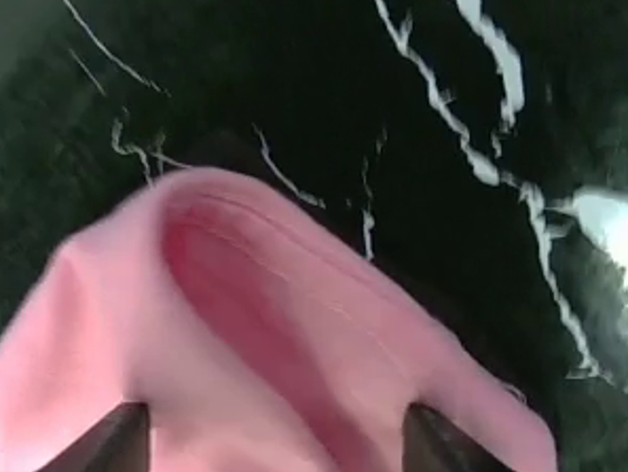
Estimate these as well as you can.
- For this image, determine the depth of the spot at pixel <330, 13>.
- About 13.1 cm
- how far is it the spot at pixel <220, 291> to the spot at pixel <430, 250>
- About 3.6 cm
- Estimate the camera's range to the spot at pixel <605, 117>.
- About 12.9 cm
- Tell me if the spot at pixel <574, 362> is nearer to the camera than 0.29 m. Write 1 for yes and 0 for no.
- 1
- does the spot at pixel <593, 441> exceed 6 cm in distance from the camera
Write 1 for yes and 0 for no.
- 1
